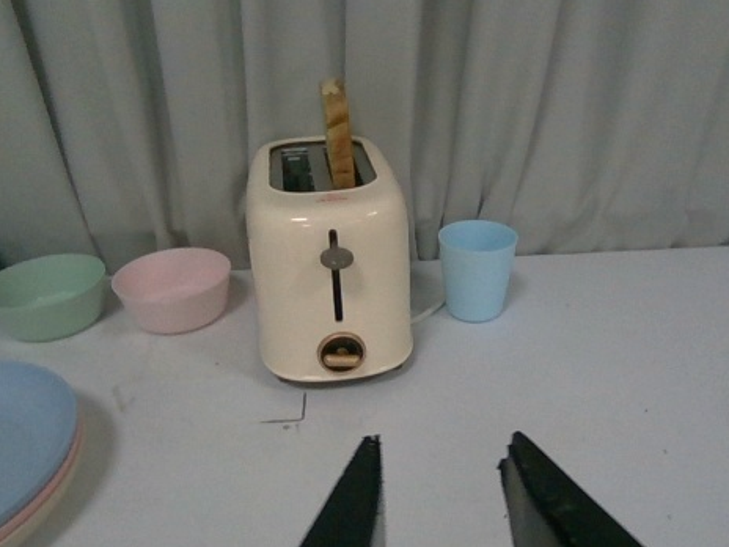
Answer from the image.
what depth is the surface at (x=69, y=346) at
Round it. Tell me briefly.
Looks like 62 centimetres.
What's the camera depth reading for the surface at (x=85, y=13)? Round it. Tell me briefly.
Depth: 59 centimetres.
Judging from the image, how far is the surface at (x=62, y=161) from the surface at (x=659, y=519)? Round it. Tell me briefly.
It's about 64 centimetres.
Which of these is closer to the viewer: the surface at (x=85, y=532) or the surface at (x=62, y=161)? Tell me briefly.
That's the surface at (x=85, y=532).
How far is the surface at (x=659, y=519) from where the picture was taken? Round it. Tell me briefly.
Depth: 41 centimetres.
